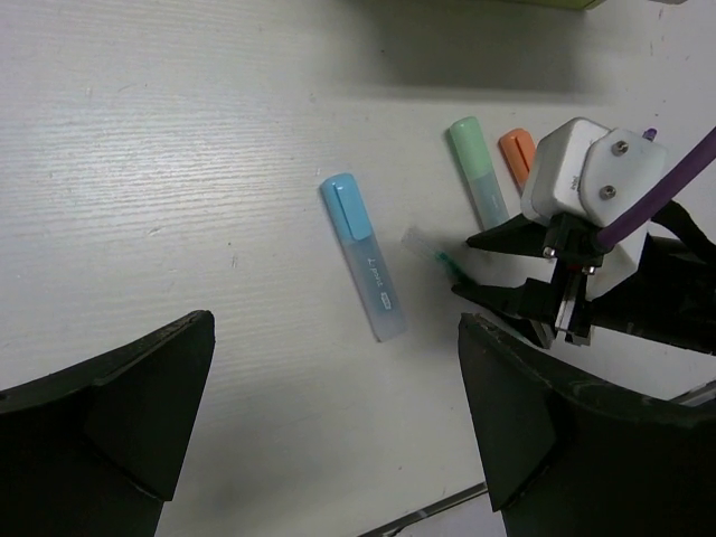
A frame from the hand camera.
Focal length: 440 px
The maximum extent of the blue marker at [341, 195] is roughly 11.8 centimetres.
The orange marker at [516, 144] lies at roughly 35.5 centimetres from the camera.
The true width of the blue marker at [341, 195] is 2.3 centimetres.
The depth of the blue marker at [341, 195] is 28.7 centimetres.
